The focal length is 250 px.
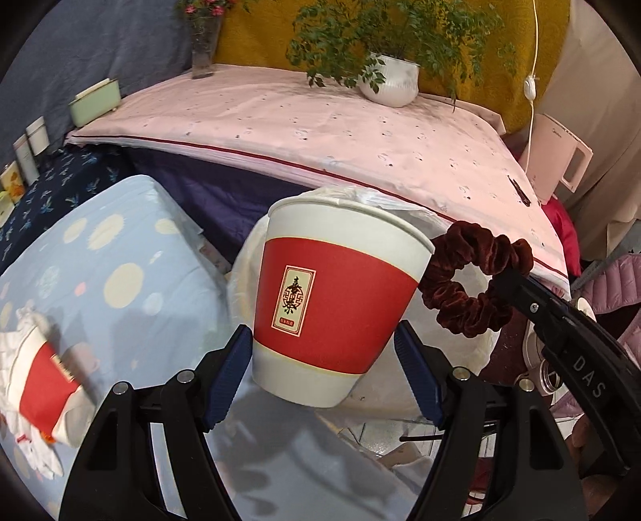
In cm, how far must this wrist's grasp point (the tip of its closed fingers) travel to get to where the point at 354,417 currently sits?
7.6

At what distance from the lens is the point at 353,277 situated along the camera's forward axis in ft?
0.312

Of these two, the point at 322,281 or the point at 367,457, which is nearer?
the point at 322,281

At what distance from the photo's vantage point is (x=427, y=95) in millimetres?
657

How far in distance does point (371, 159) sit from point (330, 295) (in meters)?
0.267

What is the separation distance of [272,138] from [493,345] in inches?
14.03

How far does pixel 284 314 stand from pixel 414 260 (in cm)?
6.1

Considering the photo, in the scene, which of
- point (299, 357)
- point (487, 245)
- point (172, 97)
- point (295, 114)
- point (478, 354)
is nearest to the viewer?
point (299, 357)

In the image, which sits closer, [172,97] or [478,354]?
[478,354]

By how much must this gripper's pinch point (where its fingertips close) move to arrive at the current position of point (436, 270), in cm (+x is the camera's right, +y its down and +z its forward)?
(7.3, -2.8, 1.4)

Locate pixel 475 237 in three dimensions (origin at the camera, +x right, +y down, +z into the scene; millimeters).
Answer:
(89, -13, 122)

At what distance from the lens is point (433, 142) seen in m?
0.403

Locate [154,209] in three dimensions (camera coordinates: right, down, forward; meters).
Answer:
(-0.215, -0.065, 0.260)

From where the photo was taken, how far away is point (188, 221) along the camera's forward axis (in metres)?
0.416

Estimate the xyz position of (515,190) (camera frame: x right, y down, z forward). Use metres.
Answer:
(0.388, -0.140, 0.364)

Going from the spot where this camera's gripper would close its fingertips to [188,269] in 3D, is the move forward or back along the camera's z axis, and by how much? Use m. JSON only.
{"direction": "forward", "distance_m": 0.086}

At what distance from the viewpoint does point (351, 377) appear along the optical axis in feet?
0.330

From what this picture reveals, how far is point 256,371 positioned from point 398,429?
0.911m

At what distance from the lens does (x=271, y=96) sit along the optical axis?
474 millimetres

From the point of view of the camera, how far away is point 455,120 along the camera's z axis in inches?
22.23

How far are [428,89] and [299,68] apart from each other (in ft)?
1.626

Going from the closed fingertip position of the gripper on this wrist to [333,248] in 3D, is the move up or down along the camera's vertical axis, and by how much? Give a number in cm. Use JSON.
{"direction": "up", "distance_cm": 3.9}

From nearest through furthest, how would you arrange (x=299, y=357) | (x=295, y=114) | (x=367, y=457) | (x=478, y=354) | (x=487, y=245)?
(x=299, y=357)
(x=487, y=245)
(x=367, y=457)
(x=478, y=354)
(x=295, y=114)

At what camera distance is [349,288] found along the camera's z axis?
95 mm

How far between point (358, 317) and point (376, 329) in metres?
0.012

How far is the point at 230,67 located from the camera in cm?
79.4

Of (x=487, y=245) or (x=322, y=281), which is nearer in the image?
(x=322, y=281)
